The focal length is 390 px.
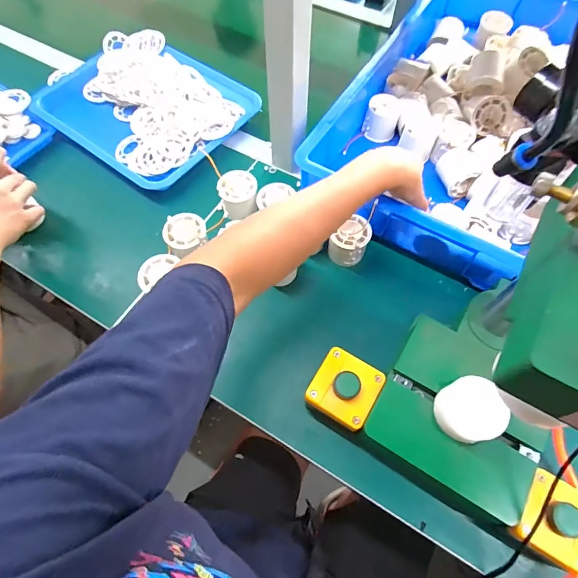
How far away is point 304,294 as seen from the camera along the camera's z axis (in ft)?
1.823

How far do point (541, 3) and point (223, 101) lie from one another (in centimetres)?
61.8

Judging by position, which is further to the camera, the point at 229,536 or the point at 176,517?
the point at 229,536

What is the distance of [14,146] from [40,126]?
5.6cm

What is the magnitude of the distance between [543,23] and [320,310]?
707mm

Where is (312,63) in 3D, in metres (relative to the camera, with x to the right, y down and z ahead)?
(0.069, -0.650, 1.120)

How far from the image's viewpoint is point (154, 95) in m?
0.645

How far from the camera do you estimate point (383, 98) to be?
636mm

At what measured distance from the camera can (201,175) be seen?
2.062ft

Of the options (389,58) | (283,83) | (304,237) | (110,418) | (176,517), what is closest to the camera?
(110,418)

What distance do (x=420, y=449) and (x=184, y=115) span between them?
0.601 metres

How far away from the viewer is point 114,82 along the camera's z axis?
2.275 feet

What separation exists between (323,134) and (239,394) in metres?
0.378

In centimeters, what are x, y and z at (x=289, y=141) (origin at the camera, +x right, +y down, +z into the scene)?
(0.1, -21.6, 56.7)

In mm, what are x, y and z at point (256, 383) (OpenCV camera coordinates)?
(-45, 130, 533)

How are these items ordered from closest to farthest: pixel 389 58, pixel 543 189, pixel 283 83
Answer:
1. pixel 543 189
2. pixel 283 83
3. pixel 389 58

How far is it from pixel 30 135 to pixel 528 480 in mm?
871

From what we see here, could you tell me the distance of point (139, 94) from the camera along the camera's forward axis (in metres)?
0.644

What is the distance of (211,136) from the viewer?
2.141 ft

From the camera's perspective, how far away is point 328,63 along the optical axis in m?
1.114

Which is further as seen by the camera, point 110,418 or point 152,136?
point 152,136

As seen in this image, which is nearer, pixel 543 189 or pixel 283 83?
pixel 543 189

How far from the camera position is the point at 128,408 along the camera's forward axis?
0.709 ft
